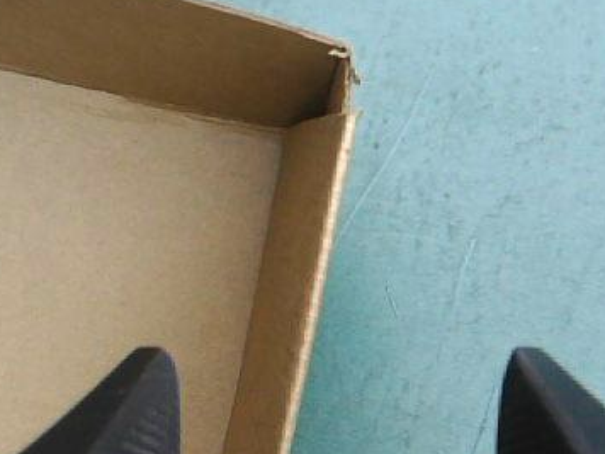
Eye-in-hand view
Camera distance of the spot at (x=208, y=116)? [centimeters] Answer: 29.5 centimeters.
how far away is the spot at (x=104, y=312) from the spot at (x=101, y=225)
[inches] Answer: 1.2 inches.
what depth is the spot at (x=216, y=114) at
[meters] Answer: 0.293 meters.
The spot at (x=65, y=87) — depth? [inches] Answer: 11.6 inches.
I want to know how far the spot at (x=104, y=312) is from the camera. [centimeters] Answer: 29.5 centimeters.
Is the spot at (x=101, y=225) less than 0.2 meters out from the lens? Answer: Nope.
